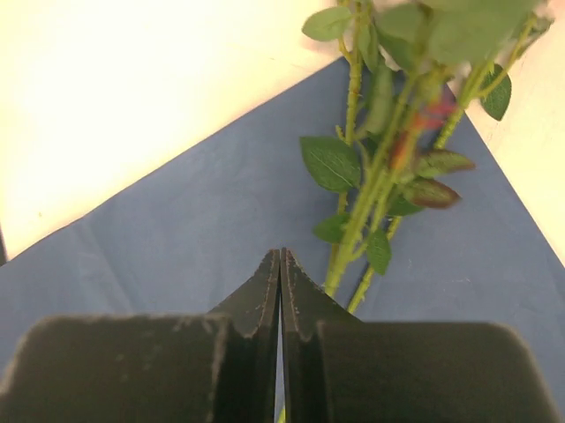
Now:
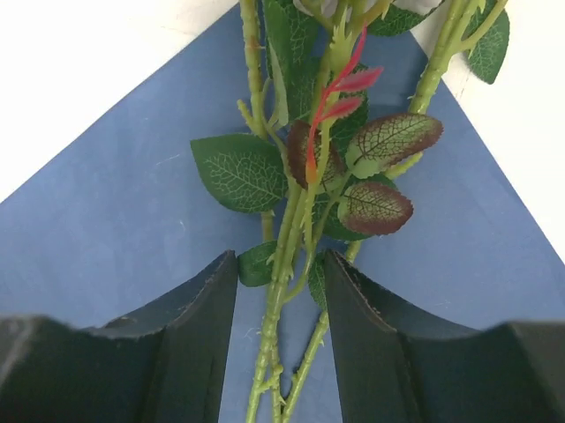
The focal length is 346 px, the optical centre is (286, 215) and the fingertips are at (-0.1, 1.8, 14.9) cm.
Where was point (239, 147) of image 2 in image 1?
[332, 148]
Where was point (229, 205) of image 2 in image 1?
[319, 182]
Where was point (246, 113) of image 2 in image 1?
[340, 134]
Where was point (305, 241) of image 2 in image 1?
[376, 215]
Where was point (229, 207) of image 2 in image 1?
[319, 183]
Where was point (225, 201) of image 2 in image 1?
[317, 179]
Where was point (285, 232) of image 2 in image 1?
[359, 208]
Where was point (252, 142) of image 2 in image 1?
[342, 146]
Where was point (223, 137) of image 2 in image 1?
[323, 138]
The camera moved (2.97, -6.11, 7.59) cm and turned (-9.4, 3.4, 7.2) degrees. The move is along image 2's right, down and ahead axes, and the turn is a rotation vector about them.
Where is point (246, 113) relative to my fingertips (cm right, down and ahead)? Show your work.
Same point in image 1: (340, 134)
Lens distortion: small
Without the rotation = (340, 134) rotated by (9.4, -3.4, -7.2) degrees = (307, 67)
Disparity in x = 307 - 246 = 61 px
Pixels from centre = 307 - 286 = 21 px
Depth = (focal length * move right - pixels from centre * move ahead) / disparity = (346 * 2.97 - 21 * 7.59) / 61 = (1027.62 - 159.39) / 61 = 868.23 / 61 = 14.2 cm
Right of the camera = (x - centre x) * depth / focal length = (246 - 286) * 14.2 / 346 = -1.6 cm
Down from the camera = (y - centre y) * depth / focal length = (113 - 215) * 14.2 / 346 = -4.2 cm
Offset = (right, down, depth) - fingertips = (-1.6, -4.2, 14.2) - (-0.1, 1.8, 14.9) = (-1.5, -6.0, -0.7) cm
Between the fingers? no
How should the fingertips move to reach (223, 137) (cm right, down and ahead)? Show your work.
Same point in image 1: (323, 138)
Lens distortion: small
Without the rotation = (323, 138) rotated by (9.4, -3.4, -7.2) degrees = (290, 73)
Disparity in x = 290 - 223 = 67 px
Pixels from centre = 290 - 286 = 4 px
Depth = (focal length * move right - pixels from centre * move ahead) / disparity = (346 * 2.97 - 4 * 7.59) / 67 = (1027.62 - 30.36) / 67 = 997.26 / 67 = 14.9 cm
Right of the camera = (x - centre x) * depth / focal length = (223 - 286) * 14.9 / 346 = -2.7 cm
Down from the camera = (y - centre y) * depth / focal length = (137 - 215) * 14.9 / 346 = -3.4 cm
Offset = (right, down, depth) - fingertips = (-2.7, -3.4, 14.9) - (-0.1, 1.8, 14.9) = (-2.6, -5.2, 0.0) cm
Between the fingers? no
